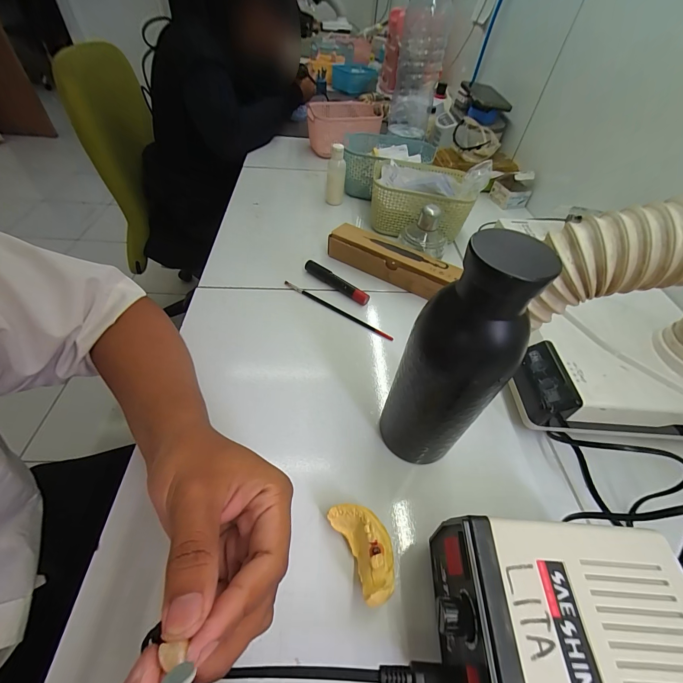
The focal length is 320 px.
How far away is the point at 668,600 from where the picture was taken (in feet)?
0.567

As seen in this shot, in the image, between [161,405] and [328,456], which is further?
[328,456]

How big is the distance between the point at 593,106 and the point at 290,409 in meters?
0.783

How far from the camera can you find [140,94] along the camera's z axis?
2.923ft

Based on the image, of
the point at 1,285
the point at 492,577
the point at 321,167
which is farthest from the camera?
the point at 321,167

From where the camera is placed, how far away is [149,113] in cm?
89.4

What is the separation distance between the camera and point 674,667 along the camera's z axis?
6.13 inches

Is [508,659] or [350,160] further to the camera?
[350,160]

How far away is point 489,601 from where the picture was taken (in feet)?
0.548

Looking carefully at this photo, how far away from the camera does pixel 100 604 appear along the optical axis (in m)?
0.222

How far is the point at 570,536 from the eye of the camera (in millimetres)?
190

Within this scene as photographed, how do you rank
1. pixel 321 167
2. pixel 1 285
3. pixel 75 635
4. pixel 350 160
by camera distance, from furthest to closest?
pixel 321 167 → pixel 350 160 → pixel 1 285 → pixel 75 635

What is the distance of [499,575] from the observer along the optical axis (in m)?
0.175

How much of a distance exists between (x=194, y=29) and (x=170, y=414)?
0.855 m

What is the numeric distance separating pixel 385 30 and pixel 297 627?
1.741 m

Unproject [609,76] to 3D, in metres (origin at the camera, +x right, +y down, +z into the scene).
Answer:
(0.478, -0.472, 0.567)

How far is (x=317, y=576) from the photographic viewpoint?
9.31 inches

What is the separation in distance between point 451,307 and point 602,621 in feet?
0.596

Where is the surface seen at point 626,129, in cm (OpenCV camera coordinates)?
(54.9, -40.8, 61.2)

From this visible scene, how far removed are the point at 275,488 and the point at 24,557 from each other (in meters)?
0.307

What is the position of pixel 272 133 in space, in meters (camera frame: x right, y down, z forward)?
(-0.178, -0.530, 0.812)

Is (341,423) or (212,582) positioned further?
(341,423)

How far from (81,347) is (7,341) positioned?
0.048 metres
